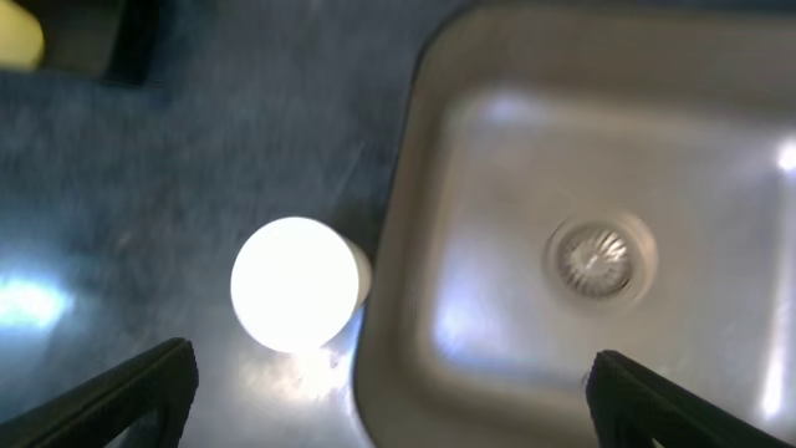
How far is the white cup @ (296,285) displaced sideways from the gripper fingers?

Left 5.6 cm.

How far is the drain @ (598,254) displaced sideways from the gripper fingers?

Right 13.9 cm.

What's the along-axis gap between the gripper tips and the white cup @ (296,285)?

Approx. 10.5 cm.

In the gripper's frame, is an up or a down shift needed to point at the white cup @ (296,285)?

Down.

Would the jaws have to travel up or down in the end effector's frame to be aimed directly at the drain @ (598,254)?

Down.

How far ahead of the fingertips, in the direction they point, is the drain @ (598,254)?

Approx. 17.1 cm.

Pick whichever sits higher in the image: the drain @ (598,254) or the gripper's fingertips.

The drain @ (598,254).

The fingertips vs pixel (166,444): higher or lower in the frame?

Higher.

